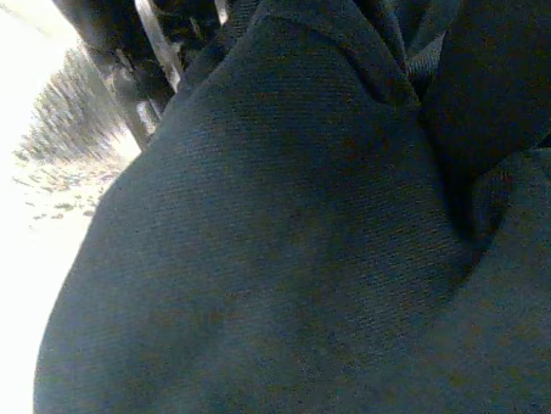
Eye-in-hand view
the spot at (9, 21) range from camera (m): 0.517
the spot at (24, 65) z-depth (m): 0.508
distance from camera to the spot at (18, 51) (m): 0.505
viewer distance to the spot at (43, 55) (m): 0.524
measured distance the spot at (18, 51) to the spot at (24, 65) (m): 0.014
